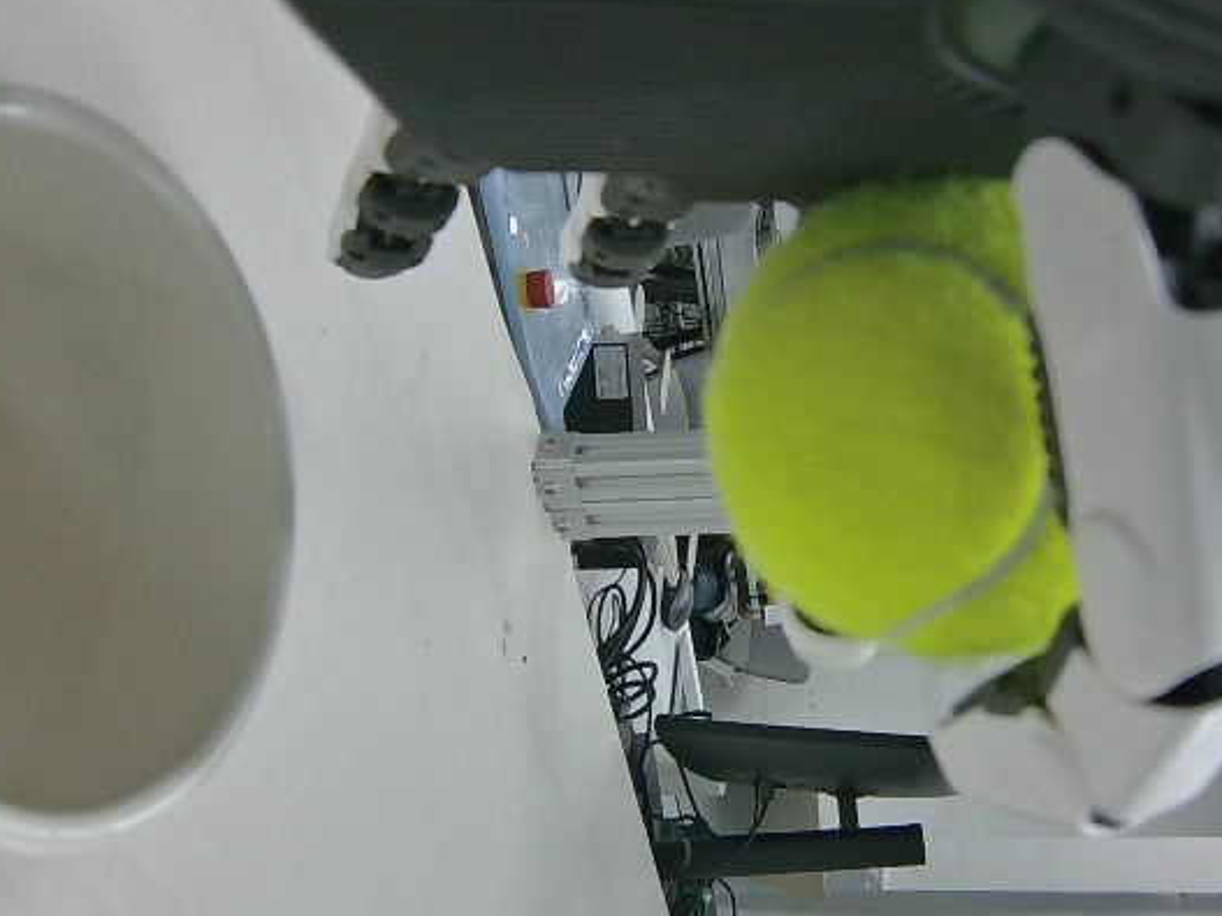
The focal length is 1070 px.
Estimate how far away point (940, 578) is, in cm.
11.2
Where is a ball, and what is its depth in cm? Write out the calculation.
Position in the image: (875, 390)
Edges: (841, 194), (914, 652)
Apparent span = sqrt((914 - 841)**2 + (652 - 194)**2) = 464 px
Physical span ~ 5.0 cm
Depth = focal length * physical span / apparent span = 1070 * 5.0 / 464 = 11.5 cm
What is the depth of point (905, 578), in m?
0.11
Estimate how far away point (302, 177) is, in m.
0.38
